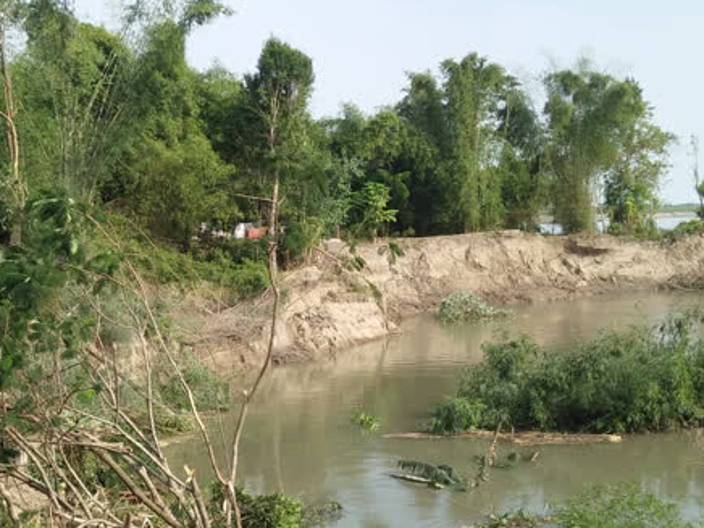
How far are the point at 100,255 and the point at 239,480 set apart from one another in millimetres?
6339

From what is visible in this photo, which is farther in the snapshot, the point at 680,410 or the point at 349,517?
the point at 680,410

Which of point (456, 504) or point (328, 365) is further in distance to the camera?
point (328, 365)

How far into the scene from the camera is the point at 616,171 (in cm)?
3929

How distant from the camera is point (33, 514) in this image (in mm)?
5621

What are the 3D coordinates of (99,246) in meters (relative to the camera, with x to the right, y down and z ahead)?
(-2.17, -0.16, 7.62)

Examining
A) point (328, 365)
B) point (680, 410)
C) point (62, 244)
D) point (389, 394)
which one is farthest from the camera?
point (328, 365)

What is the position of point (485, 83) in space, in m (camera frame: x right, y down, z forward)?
(4.56, -6.23, 32.16)

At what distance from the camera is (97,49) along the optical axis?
21.6 m

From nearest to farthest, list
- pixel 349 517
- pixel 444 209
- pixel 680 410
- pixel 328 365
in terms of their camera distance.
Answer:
1. pixel 349 517
2. pixel 680 410
3. pixel 328 365
4. pixel 444 209

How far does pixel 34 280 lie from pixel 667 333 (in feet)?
36.7

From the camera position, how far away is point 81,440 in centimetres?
562

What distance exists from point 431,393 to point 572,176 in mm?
21941

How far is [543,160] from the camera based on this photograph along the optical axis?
121 ft

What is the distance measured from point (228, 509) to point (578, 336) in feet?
62.1

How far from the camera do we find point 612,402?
42.7 feet

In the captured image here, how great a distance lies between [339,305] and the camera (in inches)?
902

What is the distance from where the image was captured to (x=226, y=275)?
21431 mm

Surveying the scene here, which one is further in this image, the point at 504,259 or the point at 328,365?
the point at 504,259

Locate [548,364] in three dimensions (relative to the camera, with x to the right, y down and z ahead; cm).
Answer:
(297, 153, 1401)

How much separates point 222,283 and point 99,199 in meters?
3.46

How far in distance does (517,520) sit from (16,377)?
5.61m

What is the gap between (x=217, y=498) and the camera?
27.4ft
